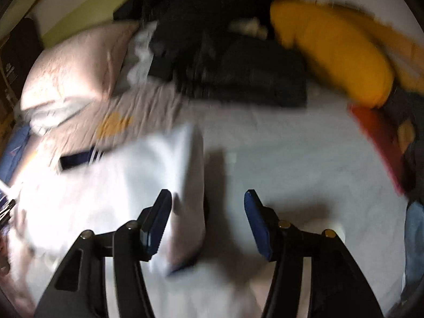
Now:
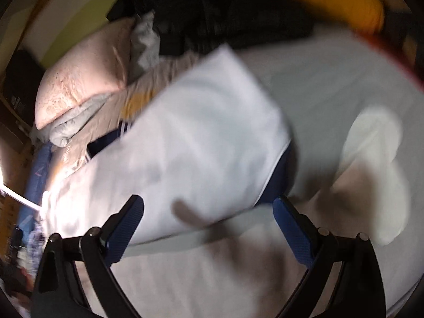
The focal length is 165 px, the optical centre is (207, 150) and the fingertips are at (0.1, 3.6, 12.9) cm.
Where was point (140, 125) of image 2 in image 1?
[102, 167]
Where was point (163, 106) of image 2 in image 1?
[121, 161]
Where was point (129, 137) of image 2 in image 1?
[93, 172]
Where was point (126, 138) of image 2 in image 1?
[91, 173]
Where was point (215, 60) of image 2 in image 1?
[176, 135]
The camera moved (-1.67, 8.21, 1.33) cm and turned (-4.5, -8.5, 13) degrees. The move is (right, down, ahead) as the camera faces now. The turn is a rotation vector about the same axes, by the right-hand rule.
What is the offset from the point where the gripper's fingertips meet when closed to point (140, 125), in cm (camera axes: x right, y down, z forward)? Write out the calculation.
In image 1: (102, 167)
Lens distortion: too large to triangulate
Depth by eye ≈ 22.4 cm
Right of the camera ≈ -9.8 cm
Down from the camera ≈ -3.7 cm
From the fingertips = (right, down, depth) - fingertips = (-9.8, -3.7, 22.4) - (0.1, 3.6, 12.9) = (-9.9, -7.3, 9.5) cm
Between the fingers? no
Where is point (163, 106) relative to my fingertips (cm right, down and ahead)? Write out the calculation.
In image 1: (121, 161)
Lens distortion: too large to triangulate
Depth by eye ≈ 19.1 cm
Right of the camera ≈ -5.4 cm
Down from the camera ≈ -5.4 cm
From the fingertips = (right, down, depth) - fingertips = (-5.4, -5.4, 19.1) - (0.1, 3.6, 12.9) = (-5.5, -9.0, 6.2) cm
Between the fingers? no
